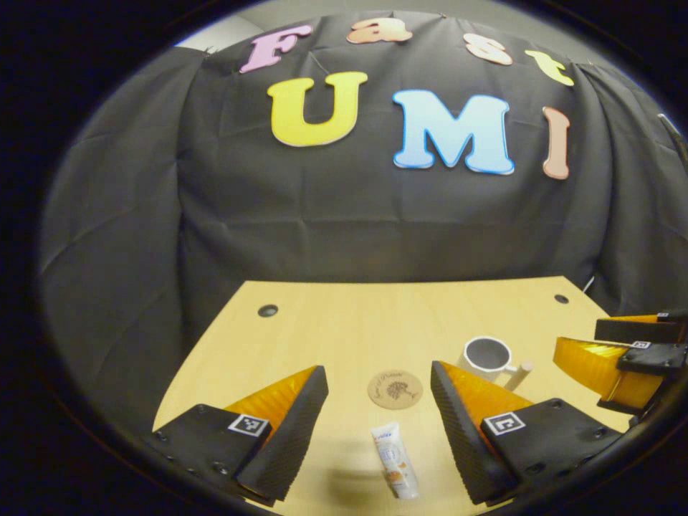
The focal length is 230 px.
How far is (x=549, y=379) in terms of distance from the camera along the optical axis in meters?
0.26

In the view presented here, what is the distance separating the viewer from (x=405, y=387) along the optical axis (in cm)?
33.7

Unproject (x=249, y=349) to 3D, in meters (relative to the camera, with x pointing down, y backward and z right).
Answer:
(0.225, -0.444, -0.219)

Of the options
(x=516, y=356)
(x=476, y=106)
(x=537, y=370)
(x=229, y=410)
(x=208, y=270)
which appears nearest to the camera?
(x=229, y=410)

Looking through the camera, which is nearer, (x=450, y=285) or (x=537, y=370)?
(x=537, y=370)

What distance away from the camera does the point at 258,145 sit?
67.3 centimetres

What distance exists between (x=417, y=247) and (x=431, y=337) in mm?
345

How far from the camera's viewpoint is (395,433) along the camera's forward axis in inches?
9.76

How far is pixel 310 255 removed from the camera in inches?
30.11

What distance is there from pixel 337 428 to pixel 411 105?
93.5 centimetres

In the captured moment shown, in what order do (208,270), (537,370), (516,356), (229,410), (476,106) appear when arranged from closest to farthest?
(229,410)
(537,370)
(516,356)
(476,106)
(208,270)

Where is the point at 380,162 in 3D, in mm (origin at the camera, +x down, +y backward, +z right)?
(-333, -640, 101)

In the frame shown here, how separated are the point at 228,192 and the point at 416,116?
2.316 feet

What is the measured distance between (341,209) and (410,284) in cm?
34.8

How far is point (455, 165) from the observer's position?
599 millimetres

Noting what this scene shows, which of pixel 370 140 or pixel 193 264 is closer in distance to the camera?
pixel 370 140

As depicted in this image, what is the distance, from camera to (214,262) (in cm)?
83.7

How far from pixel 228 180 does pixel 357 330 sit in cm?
72.1

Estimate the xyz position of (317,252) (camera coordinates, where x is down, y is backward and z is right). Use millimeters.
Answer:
(-20, -758, -88)

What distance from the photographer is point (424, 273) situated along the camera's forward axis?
0.72 meters

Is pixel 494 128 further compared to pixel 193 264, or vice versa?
pixel 193 264

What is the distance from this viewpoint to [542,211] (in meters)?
0.58

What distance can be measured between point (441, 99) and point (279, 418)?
0.87m
